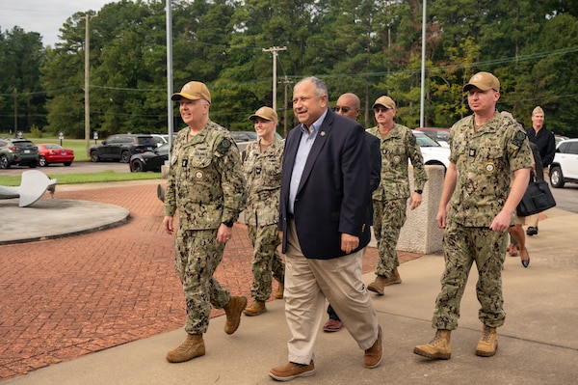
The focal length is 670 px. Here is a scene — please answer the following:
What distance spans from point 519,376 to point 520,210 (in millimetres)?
3606

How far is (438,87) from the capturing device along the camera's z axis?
6006 cm

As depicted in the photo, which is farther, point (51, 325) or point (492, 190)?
point (51, 325)

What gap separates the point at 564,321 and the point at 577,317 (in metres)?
0.21

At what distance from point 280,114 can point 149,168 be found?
168ft

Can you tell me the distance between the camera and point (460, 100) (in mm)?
60969

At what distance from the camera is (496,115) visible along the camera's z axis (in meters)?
4.91

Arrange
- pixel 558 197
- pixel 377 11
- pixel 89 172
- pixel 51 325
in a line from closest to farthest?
pixel 51 325
pixel 558 197
pixel 89 172
pixel 377 11

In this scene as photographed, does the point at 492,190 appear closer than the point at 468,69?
Yes

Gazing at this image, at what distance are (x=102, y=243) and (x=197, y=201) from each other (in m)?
5.88

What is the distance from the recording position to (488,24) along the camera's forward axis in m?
68.8

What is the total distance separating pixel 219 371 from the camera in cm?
456

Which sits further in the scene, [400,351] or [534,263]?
[534,263]

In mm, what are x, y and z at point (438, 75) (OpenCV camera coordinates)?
(13864, -10788, 61875)

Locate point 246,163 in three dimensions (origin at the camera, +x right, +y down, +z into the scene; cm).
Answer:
(-42, -28, 651)

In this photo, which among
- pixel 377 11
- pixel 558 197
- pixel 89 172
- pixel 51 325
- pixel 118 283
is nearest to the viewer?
pixel 51 325

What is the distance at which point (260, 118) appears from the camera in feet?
20.7

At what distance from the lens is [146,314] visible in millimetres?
6105

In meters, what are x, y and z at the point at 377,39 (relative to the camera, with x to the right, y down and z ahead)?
(10.09, -17.53, 76.50)

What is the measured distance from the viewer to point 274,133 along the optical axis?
6.46m

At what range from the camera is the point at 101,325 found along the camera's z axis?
571 cm

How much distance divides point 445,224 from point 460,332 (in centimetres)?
95

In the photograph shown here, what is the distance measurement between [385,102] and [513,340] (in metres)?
2.60
